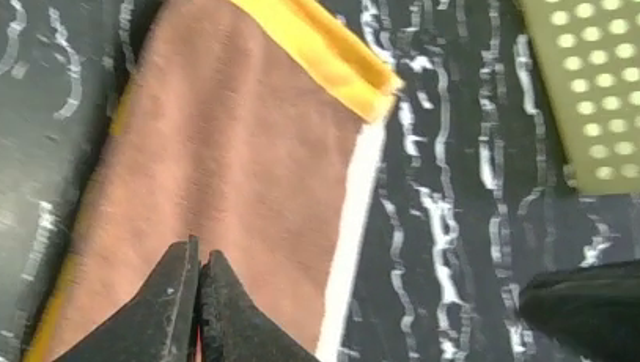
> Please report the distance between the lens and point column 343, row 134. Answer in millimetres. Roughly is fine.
Roughly 307 millimeters.
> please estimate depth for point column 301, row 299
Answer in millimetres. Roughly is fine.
Roughly 278 millimeters.
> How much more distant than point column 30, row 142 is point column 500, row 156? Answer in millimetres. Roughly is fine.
Roughly 210 millimeters.
